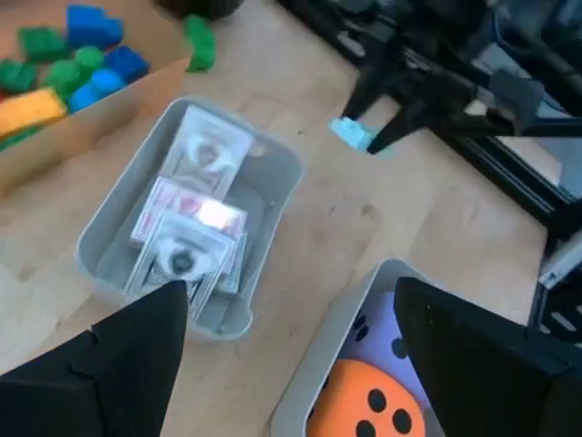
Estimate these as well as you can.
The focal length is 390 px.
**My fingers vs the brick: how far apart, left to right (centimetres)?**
6.9 cm to the right

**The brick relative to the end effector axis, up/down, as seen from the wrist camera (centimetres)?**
1.4 cm up

